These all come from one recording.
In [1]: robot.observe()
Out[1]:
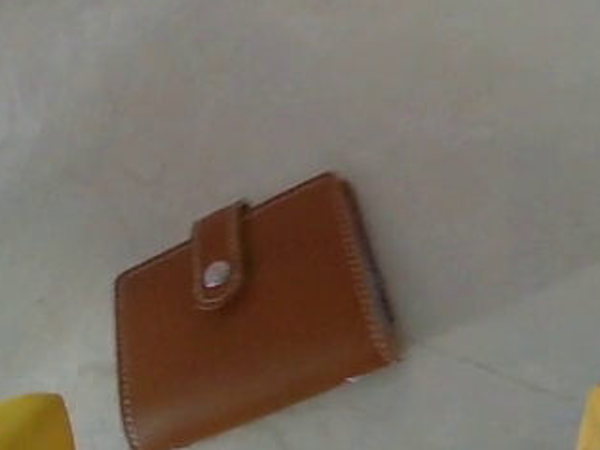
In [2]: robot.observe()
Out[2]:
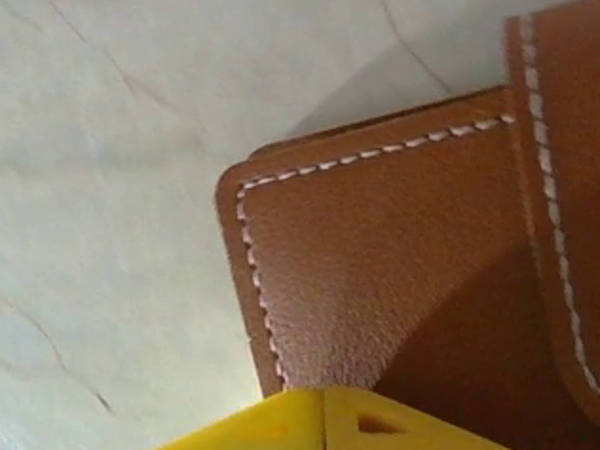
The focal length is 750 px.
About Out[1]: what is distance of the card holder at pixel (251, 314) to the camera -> About 27.0 cm
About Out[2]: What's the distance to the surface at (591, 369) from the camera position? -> About 7.6 cm
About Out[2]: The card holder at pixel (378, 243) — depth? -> About 9.1 cm
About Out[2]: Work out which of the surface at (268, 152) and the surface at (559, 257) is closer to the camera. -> The surface at (559, 257)
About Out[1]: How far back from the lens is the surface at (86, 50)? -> About 38.8 cm
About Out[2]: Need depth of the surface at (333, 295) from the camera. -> About 9.4 cm
